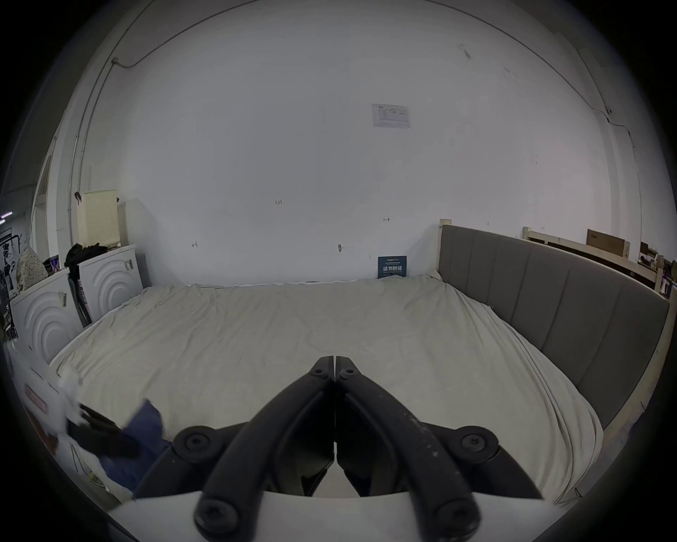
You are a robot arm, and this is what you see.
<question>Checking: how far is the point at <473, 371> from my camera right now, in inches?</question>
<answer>Around 14.9 in.</answer>
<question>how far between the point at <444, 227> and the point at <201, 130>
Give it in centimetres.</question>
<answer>Around 163.6 cm.</answer>
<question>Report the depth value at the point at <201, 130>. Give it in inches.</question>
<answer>Around 35.0 in.</answer>
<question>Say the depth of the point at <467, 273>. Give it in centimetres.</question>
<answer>Around 74.8 cm.</answer>
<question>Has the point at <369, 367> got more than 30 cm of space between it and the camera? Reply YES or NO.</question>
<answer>YES.</answer>
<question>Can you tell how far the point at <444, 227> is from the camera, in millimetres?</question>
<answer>Around 983 mm.</answer>
